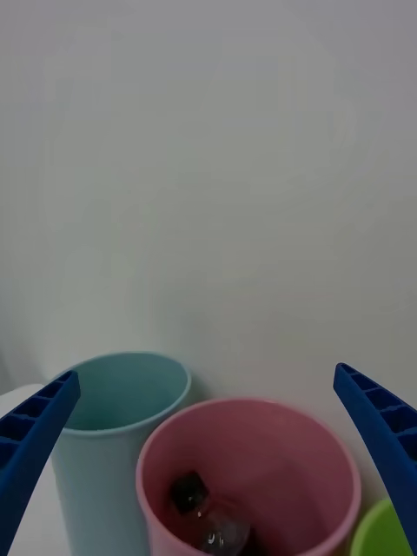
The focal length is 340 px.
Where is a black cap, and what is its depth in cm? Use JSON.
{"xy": [187, 493], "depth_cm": 30.7}
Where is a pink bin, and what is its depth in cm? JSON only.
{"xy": [293, 481], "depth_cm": 31.9}
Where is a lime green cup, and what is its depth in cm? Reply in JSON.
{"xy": [381, 530], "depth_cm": 21.4}
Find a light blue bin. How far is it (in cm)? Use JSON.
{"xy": [95, 460], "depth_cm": 31.4}
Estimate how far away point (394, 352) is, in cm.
26.9
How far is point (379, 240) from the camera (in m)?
0.259
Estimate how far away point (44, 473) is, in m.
0.558
